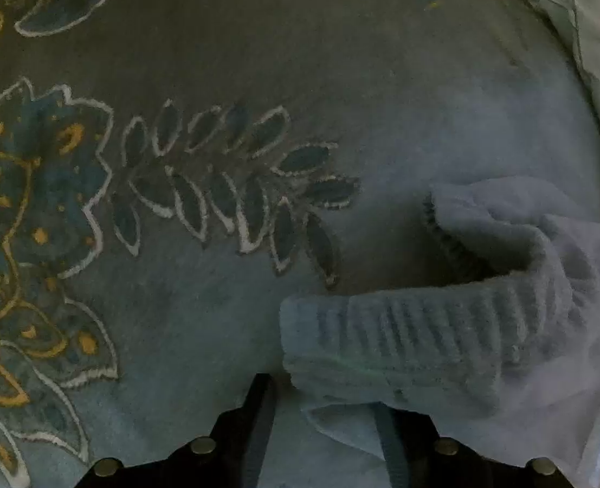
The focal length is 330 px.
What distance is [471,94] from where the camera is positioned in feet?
0.564

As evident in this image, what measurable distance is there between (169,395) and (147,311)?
31 mm

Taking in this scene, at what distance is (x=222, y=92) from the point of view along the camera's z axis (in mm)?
124

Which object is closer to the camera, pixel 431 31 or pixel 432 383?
pixel 432 383

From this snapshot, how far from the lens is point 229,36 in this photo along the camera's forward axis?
0.127m

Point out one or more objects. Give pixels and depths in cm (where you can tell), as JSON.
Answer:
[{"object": "dark teal floral bedspread", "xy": [219, 76], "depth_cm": 12.4}, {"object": "pale blue knitted sock", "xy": [430, 342]}]

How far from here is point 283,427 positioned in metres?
0.117

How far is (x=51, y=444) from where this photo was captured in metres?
0.085

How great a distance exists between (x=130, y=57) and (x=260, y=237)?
0.317 feet

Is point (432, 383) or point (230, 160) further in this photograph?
point (230, 160)

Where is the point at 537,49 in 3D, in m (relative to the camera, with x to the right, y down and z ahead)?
(0.217, -0.200, 0.220)

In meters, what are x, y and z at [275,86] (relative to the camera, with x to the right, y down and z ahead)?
(-0.011, -0.067, 0.131)

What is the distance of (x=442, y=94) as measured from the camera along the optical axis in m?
0.163

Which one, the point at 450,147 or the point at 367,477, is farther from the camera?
the point at 450,147

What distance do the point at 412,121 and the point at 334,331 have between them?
11.1 cm

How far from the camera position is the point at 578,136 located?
0.735ft

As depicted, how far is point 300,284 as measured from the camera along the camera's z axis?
12.6 cm

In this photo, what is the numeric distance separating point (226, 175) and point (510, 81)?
217 mm
